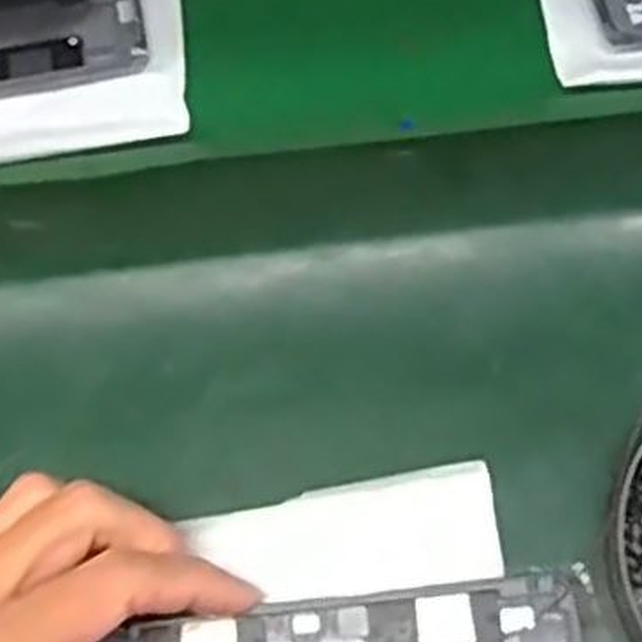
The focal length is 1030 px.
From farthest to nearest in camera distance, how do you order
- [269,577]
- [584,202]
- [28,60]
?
[28,60]
[584,202]
[269,577]

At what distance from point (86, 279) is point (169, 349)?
0.129 ft

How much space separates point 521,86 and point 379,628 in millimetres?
205

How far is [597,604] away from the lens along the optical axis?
32.1 cm

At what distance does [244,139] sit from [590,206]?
13.2 centimetres

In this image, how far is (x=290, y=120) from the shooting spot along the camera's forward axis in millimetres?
394

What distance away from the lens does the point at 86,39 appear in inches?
16.35

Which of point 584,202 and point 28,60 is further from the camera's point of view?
point 28,60

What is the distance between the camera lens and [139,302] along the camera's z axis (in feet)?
1.209

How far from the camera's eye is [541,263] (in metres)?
0.364

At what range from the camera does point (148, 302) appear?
368mm

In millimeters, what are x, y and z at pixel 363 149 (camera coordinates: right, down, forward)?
(16, -65, 386)

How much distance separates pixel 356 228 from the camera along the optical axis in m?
0.373

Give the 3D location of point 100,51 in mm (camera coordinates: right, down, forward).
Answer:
(-87, -107, 413)

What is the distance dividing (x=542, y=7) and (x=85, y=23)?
0.607 ft

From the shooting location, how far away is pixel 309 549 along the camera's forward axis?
0.335 m

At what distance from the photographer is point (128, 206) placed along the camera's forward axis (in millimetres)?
383

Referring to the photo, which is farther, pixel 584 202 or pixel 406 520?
pixel 584 202

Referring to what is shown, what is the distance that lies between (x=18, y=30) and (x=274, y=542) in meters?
0.230

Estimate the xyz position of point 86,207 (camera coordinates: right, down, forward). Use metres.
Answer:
(-0.085, -0.042, 0.384)

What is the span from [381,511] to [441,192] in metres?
0.118

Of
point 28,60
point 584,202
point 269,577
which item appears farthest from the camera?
point 28,60

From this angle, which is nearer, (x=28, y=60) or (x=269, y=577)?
(x=269, y=577)
